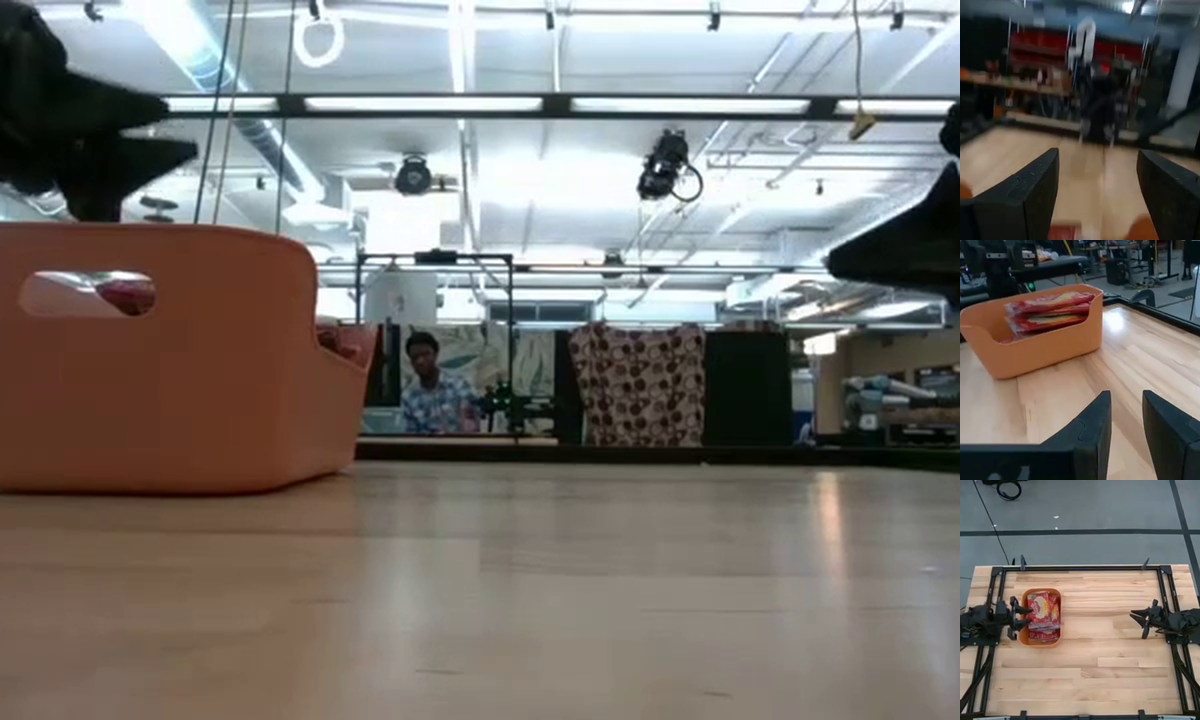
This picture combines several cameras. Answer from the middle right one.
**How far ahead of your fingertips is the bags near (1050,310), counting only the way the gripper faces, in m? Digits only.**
0.338

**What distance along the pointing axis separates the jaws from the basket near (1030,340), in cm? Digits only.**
27.8

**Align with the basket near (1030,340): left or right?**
left

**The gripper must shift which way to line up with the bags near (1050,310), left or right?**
left

